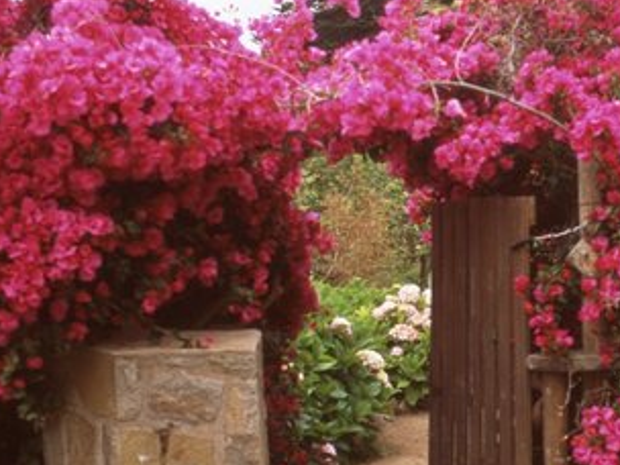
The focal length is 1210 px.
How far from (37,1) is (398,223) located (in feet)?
27.7

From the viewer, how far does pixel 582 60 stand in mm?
4448

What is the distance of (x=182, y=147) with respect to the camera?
3.74m

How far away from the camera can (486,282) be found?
179 inches

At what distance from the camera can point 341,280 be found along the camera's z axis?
1235cm

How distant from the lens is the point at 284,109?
4.31 metres

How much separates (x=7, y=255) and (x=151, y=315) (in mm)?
674

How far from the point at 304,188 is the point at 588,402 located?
9.71 m

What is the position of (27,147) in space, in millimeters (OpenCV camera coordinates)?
(-830, -248, 3671)

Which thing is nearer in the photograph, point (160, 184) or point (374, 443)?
point (160, 184)

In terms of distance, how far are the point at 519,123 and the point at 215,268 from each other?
46.1 inches

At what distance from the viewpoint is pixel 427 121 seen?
4.19 m

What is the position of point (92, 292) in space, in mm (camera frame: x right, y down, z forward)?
(-696, 195, 3973)

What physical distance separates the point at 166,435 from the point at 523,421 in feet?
4.33

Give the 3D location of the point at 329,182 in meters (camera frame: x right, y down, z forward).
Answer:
(0.22, -0.57, 13.90)

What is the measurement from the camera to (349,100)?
416 cm

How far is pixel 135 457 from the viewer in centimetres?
388

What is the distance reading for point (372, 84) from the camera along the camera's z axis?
13.7ft

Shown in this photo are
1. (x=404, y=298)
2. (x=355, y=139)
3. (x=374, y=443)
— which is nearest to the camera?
(x=355, y=139)

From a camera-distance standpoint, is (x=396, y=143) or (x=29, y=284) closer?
(x=29, y=284)

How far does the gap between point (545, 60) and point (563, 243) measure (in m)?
0.68

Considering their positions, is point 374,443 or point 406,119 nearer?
point 406,119

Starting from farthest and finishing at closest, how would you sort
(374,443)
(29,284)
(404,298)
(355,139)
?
(404,298) > (374,443) > (355,139) > (29,284)
